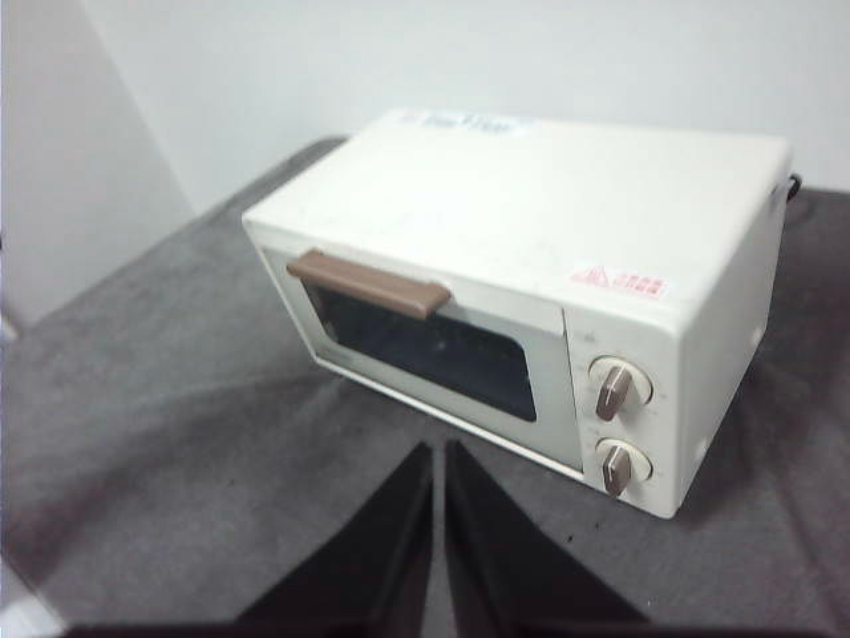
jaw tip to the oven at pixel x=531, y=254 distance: 25.5 cm
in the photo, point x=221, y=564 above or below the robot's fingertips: below
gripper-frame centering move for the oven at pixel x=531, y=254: 5.8 cm right and 2.3 cm down
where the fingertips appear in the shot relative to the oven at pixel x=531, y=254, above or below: below
